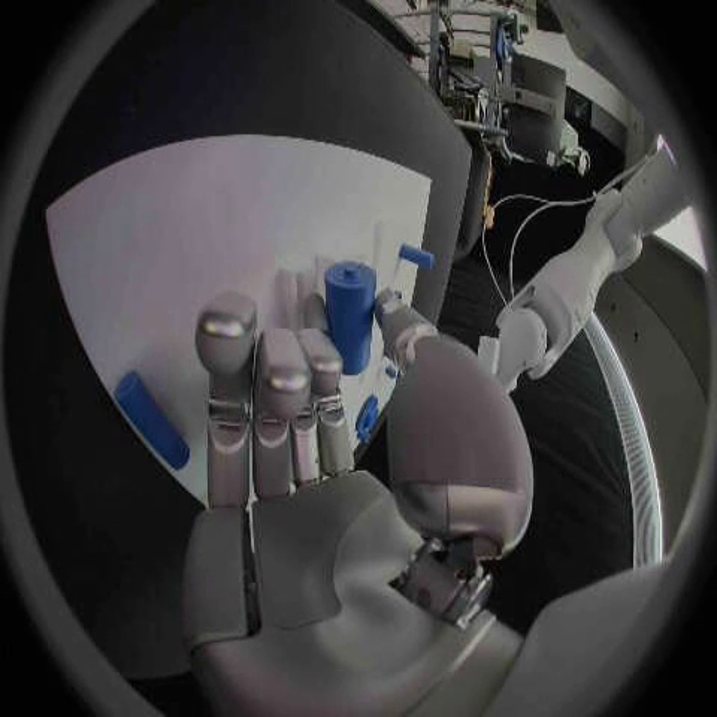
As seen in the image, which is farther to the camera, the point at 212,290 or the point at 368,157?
the point at 368,157

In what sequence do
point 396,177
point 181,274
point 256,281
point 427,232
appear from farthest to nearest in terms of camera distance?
point 427,232, point 396,177, point 256,281, point 181,274

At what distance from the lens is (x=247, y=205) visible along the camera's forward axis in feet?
0.27

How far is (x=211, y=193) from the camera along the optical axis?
0.07 m

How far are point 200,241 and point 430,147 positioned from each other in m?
0.32

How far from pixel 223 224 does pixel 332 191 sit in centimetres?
7.9

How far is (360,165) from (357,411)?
0.27 meters

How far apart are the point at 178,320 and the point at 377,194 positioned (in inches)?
6.94

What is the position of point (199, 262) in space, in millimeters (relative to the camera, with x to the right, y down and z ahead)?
(-74, -36, 75)

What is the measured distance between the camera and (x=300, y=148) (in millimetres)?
93

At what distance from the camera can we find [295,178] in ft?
0.32

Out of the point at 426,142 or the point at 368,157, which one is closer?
the point at 368,157

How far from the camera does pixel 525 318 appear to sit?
0.23m

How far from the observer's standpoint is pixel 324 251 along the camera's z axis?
141 millimetres

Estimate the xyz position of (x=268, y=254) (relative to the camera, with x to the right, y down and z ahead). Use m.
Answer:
(-0.050, -0.047, 0.105)

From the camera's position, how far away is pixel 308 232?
0.12 meters

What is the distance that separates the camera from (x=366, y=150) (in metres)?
0.14
